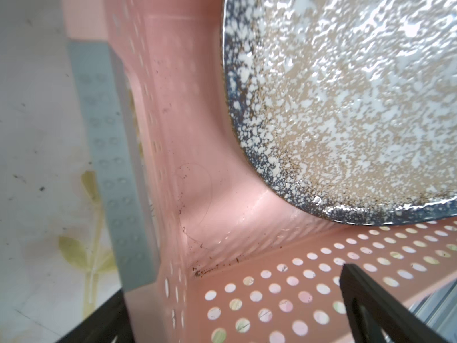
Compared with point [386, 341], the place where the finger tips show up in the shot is higher.
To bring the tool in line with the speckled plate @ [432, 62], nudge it right.
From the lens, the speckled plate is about 0.131 m away.
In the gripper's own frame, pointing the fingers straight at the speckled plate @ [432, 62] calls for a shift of 0.124 m right and 0.088 m up.
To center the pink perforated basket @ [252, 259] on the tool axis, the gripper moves 0.002 m right and 0.055 m down.
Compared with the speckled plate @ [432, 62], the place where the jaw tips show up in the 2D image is lower.
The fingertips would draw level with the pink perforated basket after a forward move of 0.054 m.
